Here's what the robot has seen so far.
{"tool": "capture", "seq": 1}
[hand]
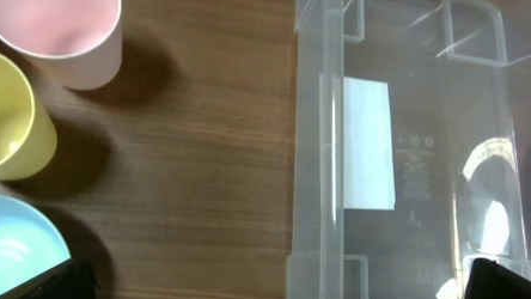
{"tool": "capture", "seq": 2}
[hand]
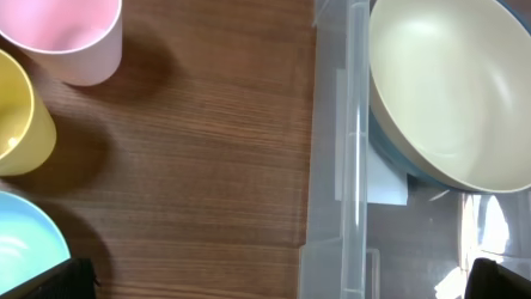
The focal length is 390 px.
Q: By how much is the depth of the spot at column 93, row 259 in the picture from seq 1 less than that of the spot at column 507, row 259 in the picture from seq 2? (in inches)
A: 2.8
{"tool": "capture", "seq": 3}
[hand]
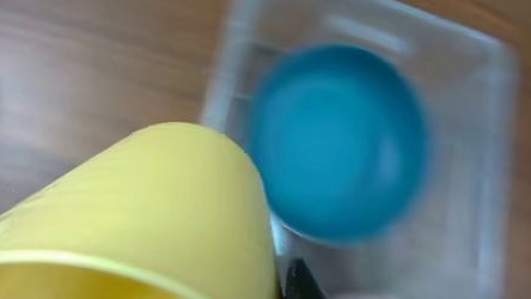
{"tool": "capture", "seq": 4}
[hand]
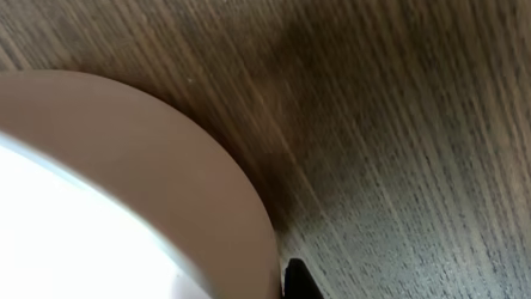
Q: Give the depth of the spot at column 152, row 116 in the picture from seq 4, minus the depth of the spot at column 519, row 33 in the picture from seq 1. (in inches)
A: -12.4
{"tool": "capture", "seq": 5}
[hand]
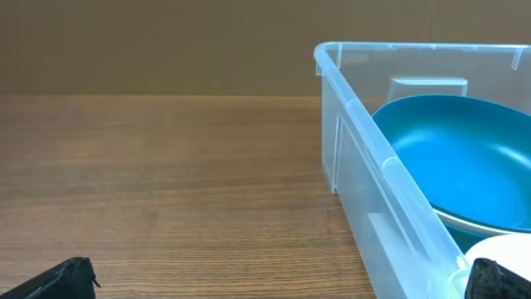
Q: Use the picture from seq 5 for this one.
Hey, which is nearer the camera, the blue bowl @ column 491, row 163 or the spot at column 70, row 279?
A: spot at column 70, row 279
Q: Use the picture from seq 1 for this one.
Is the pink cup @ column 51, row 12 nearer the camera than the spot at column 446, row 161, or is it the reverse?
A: pink cup @ column 51, row 12
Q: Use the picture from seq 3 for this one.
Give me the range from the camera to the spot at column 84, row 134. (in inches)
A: 16.0
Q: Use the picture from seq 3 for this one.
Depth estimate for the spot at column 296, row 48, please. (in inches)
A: 17.7
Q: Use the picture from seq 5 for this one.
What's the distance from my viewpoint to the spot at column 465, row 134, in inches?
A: 16.3
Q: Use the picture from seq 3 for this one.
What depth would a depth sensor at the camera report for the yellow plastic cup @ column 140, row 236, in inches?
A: 2.6
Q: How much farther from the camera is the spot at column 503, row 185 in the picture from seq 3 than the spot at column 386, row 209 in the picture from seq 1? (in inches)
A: 6.2
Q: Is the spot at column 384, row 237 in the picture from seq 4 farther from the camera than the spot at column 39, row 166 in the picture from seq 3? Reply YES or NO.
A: NO
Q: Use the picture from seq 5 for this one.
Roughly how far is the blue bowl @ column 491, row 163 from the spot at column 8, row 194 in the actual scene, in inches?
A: 19.5
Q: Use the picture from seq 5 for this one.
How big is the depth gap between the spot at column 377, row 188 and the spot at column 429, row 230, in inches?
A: 3.3
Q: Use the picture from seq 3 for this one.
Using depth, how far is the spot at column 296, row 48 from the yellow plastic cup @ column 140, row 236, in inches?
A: 16.1
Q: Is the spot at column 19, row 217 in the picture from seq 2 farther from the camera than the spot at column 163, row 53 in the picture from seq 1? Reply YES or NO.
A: NO
